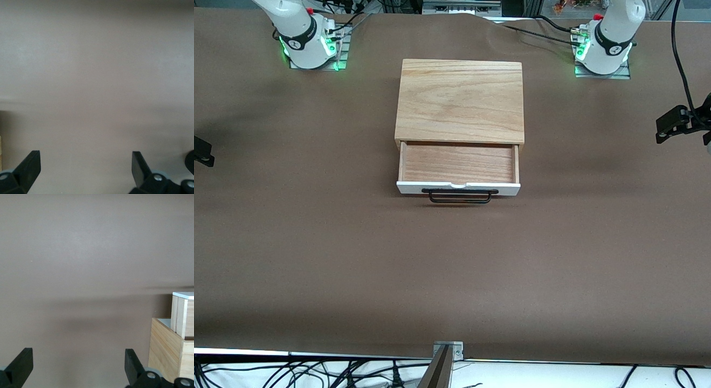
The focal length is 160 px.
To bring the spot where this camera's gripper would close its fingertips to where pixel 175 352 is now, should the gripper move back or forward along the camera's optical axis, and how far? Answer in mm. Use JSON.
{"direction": "forward", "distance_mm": 307}

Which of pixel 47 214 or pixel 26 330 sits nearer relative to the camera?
pixel 47 214

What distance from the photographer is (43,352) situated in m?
0.63

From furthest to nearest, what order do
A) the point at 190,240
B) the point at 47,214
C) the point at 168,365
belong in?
the point at 190,240
the point at 47,214
the point at 168,365

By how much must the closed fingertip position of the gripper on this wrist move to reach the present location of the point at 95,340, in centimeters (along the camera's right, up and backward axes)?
(1.4, -13.7, -47.0)

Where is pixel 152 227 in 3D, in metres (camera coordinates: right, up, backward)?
(0.200, 0.227, -0.571)

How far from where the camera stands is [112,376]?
666 millimetres

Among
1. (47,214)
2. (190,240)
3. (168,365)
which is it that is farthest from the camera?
(190,240)

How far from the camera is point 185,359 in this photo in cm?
44.0

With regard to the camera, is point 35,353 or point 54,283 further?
point 35,353

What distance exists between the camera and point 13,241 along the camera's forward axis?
547mm

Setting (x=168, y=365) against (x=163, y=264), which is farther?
(x=163, y=264)

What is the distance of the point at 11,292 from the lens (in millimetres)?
577

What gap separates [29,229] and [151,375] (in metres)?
0.59

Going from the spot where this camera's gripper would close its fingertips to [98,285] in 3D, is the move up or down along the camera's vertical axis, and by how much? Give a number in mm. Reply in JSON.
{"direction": "up", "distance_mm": 86}

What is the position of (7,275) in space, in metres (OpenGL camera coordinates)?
(-0.332, 0.058, -0.565)

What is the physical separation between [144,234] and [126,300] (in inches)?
9.77

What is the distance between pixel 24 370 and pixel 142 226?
577 mm

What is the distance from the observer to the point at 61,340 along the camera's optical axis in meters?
0.62

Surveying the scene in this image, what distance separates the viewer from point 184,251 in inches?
23.39

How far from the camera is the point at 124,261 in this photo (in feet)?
1.92

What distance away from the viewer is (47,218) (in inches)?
21.30

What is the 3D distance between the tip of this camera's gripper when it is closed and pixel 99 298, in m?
0.44

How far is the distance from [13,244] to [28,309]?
247 millimetres

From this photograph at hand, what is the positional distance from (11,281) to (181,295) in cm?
58.1

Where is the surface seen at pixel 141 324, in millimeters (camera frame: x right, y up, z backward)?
(180, -134, -636)

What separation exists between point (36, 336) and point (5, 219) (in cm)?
44.9
